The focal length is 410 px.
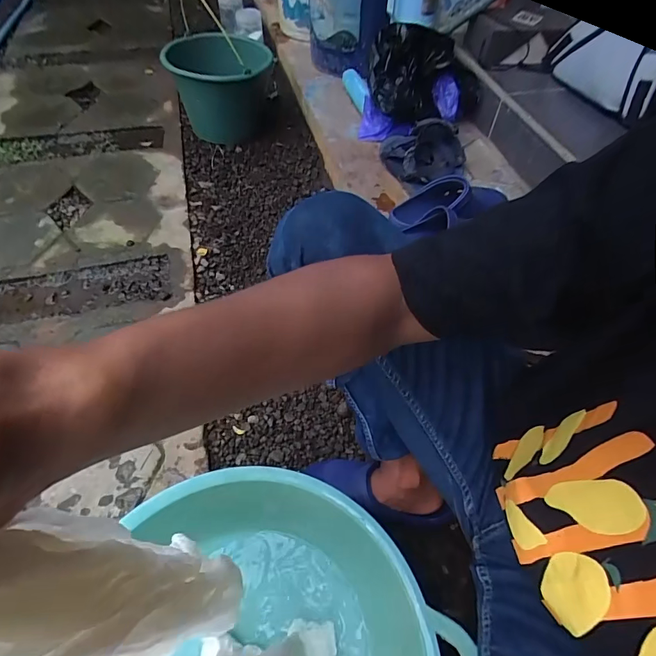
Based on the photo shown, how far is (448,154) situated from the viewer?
0.975 meters

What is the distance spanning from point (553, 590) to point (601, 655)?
4.5cm

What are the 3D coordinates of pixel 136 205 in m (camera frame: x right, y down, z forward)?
(-0.477, -0.305, 1.014)

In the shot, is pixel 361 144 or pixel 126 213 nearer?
pixel 126 213

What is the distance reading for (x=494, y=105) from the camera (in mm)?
1046

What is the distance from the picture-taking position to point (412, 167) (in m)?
0.915

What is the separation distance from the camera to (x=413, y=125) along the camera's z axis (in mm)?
1069

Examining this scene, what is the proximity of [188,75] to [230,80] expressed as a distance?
0.358 feet

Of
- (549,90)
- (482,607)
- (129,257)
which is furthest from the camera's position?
(549,90)

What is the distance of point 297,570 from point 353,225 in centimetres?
47.9

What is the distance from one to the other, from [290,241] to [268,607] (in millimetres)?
484

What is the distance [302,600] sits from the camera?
550 mm

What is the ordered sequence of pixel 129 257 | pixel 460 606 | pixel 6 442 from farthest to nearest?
1. pixel 129 257
2. pixel 460 606
3. pixel 6 442

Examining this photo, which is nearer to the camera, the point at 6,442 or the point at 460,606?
the point at 6,442

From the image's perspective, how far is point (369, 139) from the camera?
1095 millimetres

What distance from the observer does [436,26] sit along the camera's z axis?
44.38 inches

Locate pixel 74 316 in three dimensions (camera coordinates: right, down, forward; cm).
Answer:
(-50.5, -2.2, 81.2)

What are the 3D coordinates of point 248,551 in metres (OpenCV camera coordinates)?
(-0.113, 0.318, 0.578)

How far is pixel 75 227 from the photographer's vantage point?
0.961 metres

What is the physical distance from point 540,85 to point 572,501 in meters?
1.087

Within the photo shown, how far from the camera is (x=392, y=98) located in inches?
39.17

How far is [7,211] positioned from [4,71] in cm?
77.9
